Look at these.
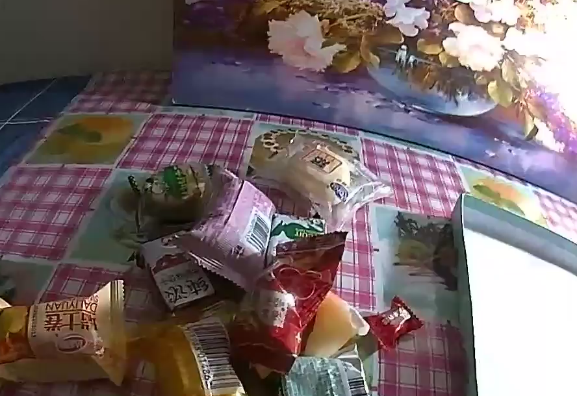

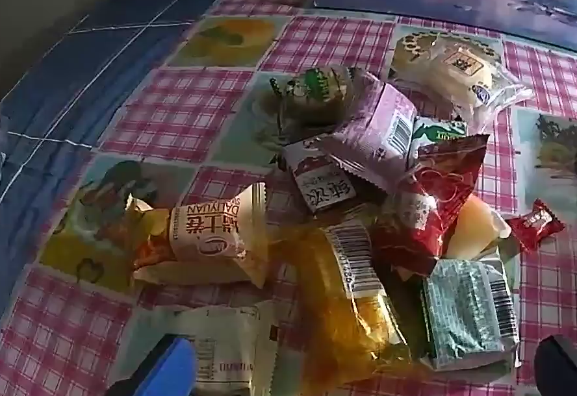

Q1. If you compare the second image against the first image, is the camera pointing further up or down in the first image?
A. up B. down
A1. A

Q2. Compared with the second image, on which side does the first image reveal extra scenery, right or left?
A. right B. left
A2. A

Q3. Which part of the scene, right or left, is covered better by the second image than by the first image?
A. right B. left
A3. B

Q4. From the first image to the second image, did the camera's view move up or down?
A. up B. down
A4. B

